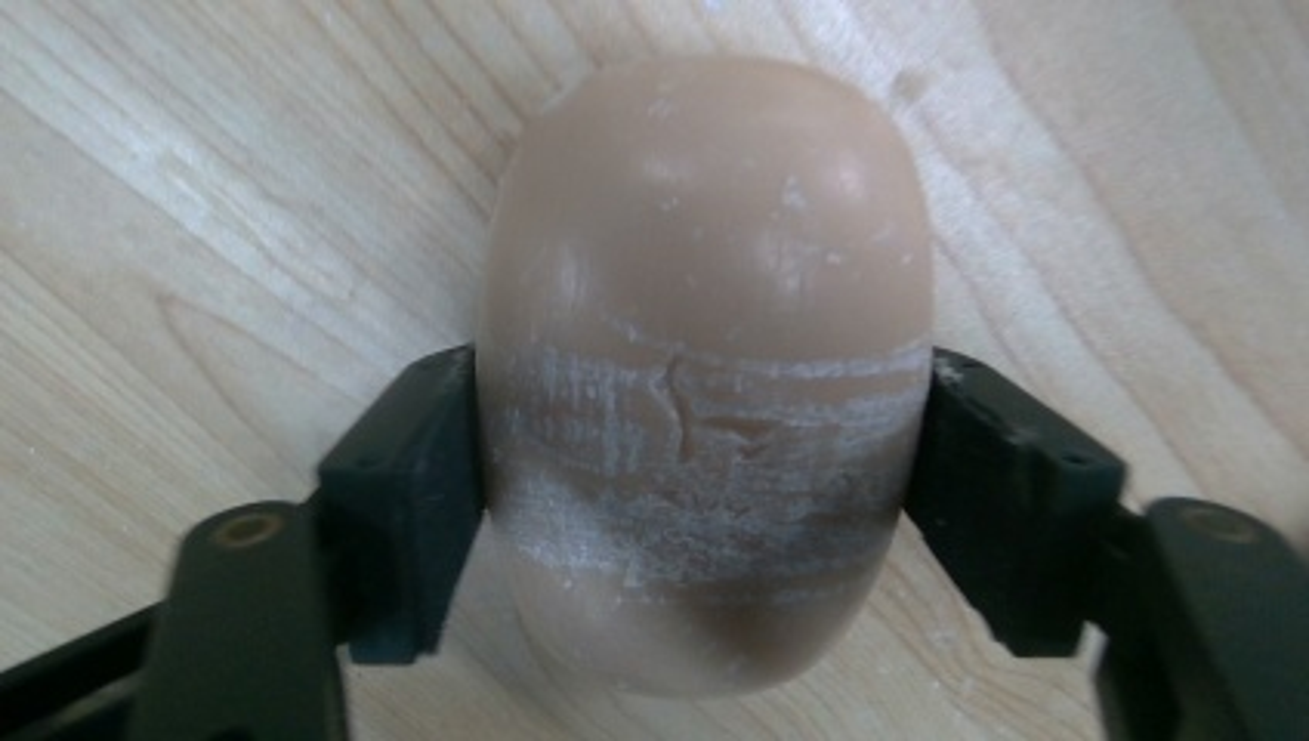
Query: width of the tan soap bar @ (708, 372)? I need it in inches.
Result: 2.1
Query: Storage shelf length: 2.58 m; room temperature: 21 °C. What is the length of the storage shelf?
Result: The storage shelf is 2.58 m long.
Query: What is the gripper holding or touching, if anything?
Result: The gripper is holding a smooth, rounded object that looks like a bar of soap.
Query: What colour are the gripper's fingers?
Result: Black or very dark grey
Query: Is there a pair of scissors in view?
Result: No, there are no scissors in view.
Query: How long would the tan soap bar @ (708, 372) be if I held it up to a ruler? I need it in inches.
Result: 3.0
